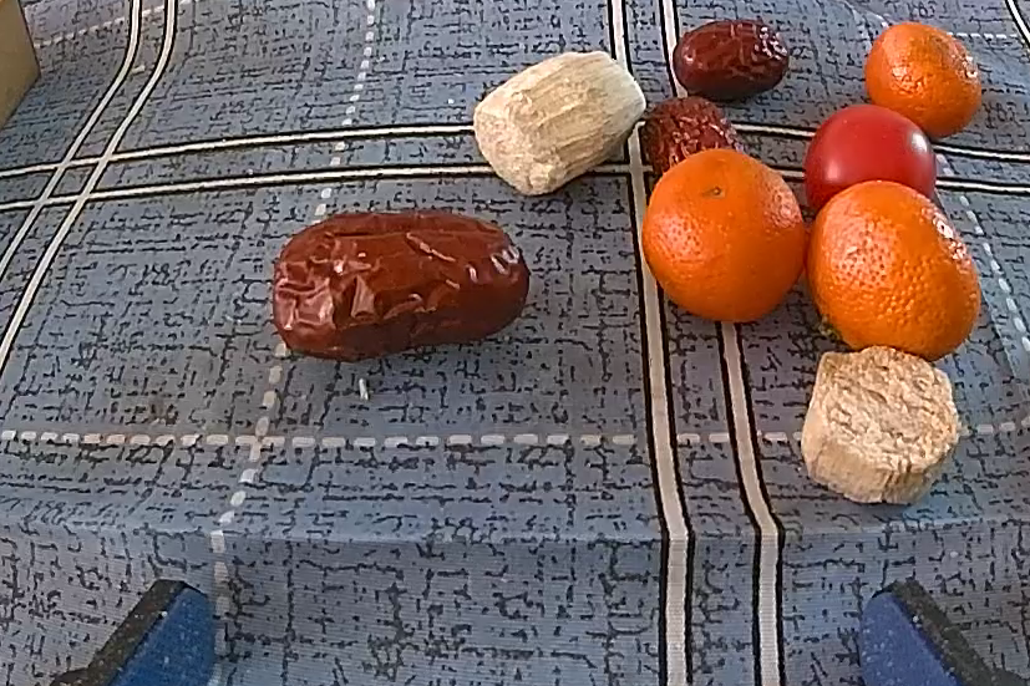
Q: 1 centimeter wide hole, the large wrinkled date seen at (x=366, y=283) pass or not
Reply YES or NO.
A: NO
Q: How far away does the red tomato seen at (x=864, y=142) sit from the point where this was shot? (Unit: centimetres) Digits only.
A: 14.8
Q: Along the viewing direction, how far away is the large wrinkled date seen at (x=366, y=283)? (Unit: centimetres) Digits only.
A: 12.3
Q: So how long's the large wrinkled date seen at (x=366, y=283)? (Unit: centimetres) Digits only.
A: 4.4
